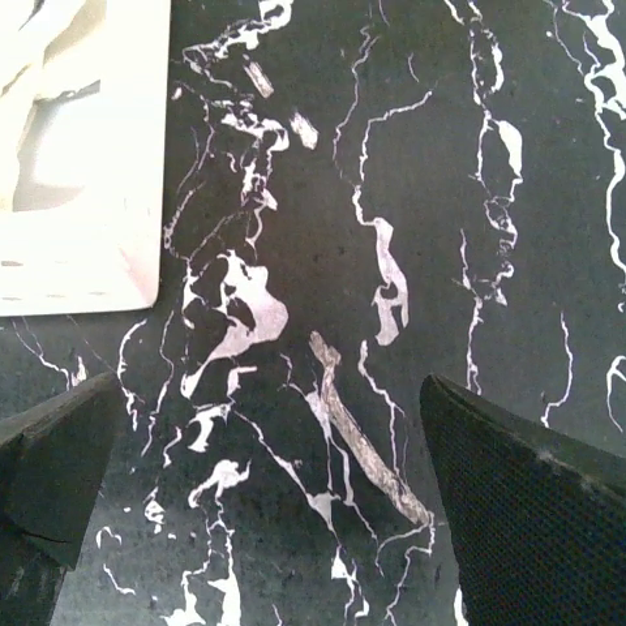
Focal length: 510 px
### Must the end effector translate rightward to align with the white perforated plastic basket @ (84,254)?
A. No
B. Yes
A.

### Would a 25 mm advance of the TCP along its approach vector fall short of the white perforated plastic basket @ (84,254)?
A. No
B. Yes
A.

